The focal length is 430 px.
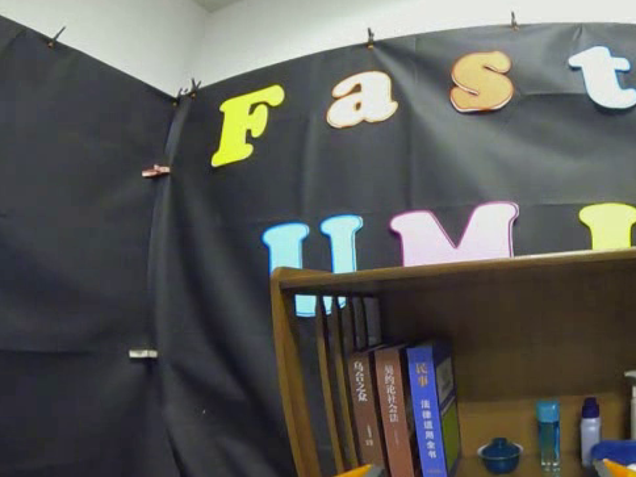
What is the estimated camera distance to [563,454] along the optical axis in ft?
1.86

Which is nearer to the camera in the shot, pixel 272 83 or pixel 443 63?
pixel 443 63

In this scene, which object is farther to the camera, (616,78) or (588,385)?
(616,78)

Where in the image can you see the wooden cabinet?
[517, 438]

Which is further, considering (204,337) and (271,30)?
(271,30)

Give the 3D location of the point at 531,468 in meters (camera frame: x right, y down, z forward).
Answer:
(0.321, 0.435, 0.544)

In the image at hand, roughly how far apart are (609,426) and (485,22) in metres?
1.50

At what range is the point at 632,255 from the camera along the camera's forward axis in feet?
1.08

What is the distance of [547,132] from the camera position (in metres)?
1.05

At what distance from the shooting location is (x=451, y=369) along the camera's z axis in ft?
2.26

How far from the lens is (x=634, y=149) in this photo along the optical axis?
922mm

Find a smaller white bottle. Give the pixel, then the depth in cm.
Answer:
(589, 430), 49.9 cm

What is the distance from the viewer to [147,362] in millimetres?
1343

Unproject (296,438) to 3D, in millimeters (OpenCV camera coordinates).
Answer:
(-42, 256, 454)

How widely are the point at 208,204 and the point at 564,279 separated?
1.18 m

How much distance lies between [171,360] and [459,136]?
121.8 cm

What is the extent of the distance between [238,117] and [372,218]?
743 millimetres

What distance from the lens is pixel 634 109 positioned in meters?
0.95

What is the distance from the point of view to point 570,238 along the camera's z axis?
941mm
